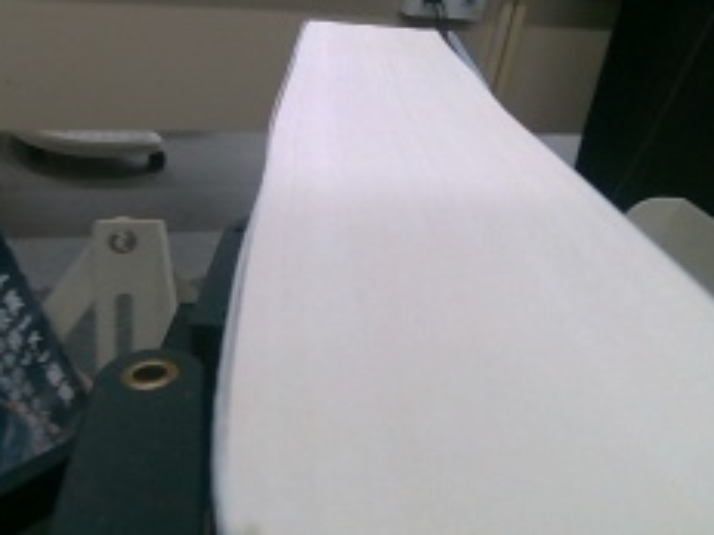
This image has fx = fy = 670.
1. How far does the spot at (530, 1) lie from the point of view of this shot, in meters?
1.48
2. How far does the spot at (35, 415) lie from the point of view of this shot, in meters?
0.22
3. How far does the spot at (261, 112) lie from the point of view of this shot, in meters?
1.42
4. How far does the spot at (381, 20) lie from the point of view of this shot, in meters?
1.38
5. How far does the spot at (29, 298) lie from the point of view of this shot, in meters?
0.23
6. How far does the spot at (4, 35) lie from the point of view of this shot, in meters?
1.16
